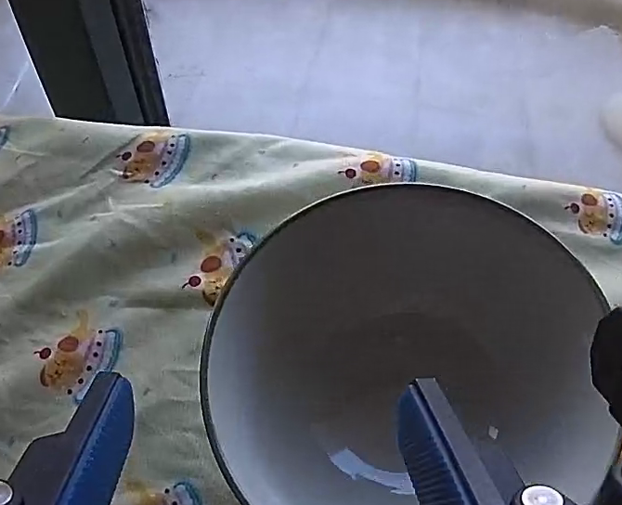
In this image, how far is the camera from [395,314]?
19.8cm

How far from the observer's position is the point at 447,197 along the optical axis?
0.190 metres

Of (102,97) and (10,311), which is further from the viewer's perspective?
(102,97)

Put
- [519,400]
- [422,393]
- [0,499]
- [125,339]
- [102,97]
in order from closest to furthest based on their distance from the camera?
[0,499] < [422,393] < [519,400] < [125,339] < [102,97]

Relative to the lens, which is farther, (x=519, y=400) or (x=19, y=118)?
(x=19, y=118)

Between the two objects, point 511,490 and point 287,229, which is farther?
point 287,229

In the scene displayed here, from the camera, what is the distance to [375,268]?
0.194 meters

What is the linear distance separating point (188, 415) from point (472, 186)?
169mm

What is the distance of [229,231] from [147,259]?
1.56 inches

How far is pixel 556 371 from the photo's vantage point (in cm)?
17.0

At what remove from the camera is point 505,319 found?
187 millimetres

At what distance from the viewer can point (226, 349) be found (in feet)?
0.537

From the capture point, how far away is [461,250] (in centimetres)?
19.1

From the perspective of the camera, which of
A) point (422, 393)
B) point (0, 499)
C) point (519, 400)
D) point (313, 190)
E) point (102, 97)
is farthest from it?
point (102, 97)

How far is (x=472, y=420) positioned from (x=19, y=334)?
18.9 cm

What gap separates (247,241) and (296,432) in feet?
0.345

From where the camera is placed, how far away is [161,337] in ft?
0.754

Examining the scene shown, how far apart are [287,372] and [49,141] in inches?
7.98

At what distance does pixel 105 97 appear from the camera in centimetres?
46.0

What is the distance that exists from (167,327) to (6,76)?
160.1 centimetres

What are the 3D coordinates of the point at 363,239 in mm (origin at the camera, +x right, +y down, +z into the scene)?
(18, -4, 192)

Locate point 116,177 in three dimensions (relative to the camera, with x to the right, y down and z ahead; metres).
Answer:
(-0.099, -0.038, 0.278)

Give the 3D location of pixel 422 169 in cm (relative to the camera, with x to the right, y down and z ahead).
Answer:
(5.6, -4.1, 27.8)
